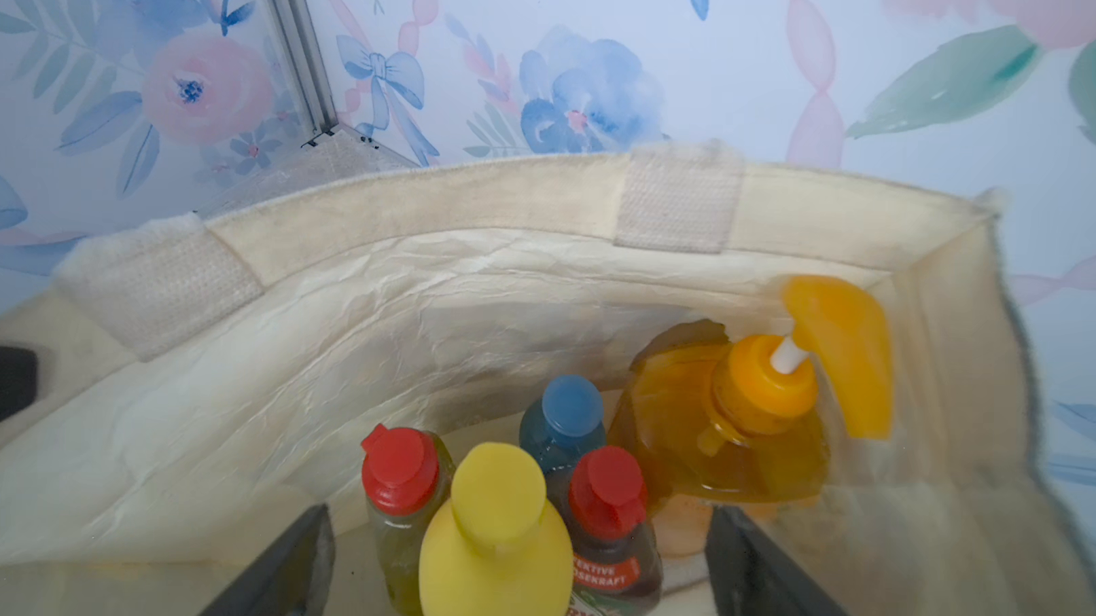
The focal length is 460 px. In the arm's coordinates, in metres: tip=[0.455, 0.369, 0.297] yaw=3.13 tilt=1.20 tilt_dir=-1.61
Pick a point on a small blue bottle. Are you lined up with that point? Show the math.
Small blue bottle: at (561, 430)
Spot straight below the gripper: (518, 594)
Gap right in the picture ≈ 0.022 m
Gap up in the picture ≈ 0.074 m
Picture right, in the arm's axes = (cos(yaw), sin(yaw)) = (cos(3.13), sin(3.13)) = (-1.000, 0.012)
Picture up, in the arm's axes = (-sin(yaw), cos(yaw)) = (-0.012, -1.000)
Move = gap right · picture right + gap up · picture up = 0.022 · (-1.000, 0.012) + 0.074 · (-0.012, -1.000) = (-0.023, -0.074) m
New position = tip + move = (0.455, 0.369) + (-0.023, -0.074) = (0.432, 0.295) m
Distance to move = √((-0.023)² + (-0.074)²) = 0.077 m
Lined up (within 0.02 m)? 0.077 ≥ 0.02, so no
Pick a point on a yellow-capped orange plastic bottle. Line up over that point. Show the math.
Yellow-capped orange plastic bottle: at (715, 419)
Spot straight below the gripper: (518, 594)
Gap right in the picture ≈ 0.090 m
Gap up in the picture ≈ 0.069 m
Picture right, in the arm's axes = (cos(yaw), sin(yaw)) = (cos(3.13), sin(3.13)) = (-1.000, 0.012)
Picture up, in the arm's axes = (-sin(yaw), cos(yaw)) = (-0.012, -1.000)
Move = gap right · picture right + gap up · picture up = 0.090 · (-1.000, 0.012) + 0.069 · (-0.012, -1.000) = (-0.091, -0.068) m
New position = tip + move = (0.455, 0.369) + (-0.091, -0.068) = (0.364, 0.301) m
Distance to move = √((-0.091)² + (-0.068)²) = 0.114 m
Lined up before moving (within 0.02 m)? 0.114 ≥ 0.02, so no
